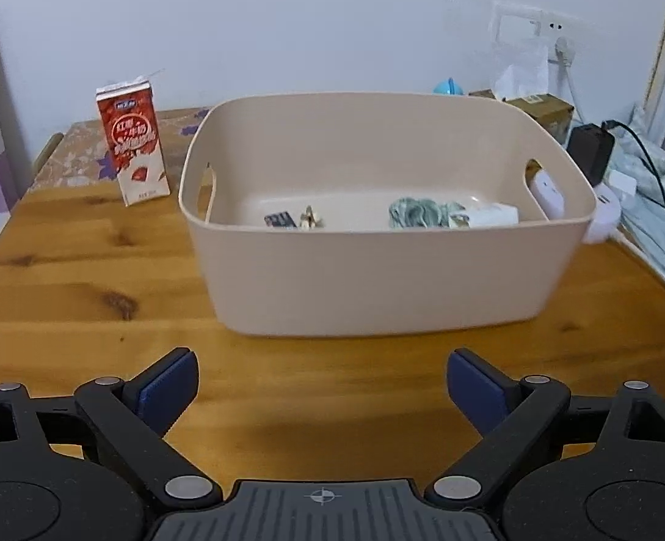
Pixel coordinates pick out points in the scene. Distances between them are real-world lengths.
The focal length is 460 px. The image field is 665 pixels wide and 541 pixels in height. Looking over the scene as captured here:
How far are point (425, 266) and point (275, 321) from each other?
0.110 metres

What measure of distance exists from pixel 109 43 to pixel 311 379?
0.558 m

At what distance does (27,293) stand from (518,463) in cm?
43.0

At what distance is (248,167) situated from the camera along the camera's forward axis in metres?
0.428

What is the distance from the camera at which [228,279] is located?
281 millimetres

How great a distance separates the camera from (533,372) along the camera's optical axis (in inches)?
12.53

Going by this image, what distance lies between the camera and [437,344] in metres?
0.338

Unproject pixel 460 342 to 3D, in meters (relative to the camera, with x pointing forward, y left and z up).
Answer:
(0.340, -0.098, -0.056)

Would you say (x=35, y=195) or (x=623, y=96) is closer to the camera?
(x=35, y=195)

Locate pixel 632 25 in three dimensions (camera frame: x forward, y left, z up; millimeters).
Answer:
(600, -548, 432)

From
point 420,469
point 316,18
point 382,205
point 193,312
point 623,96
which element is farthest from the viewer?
point 623,96

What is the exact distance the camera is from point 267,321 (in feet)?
1.022

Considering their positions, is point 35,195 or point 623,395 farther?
point 35,195

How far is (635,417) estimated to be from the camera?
0.080 m

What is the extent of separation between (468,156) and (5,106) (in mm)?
702

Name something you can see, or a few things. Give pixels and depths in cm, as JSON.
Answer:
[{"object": "beige plastic bin", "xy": [386, 273], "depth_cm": 27.6}, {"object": "wooden table", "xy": [81, 273], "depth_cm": 38.0}]

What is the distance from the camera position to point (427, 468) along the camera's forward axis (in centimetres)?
26.6

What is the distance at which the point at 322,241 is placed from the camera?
252mm
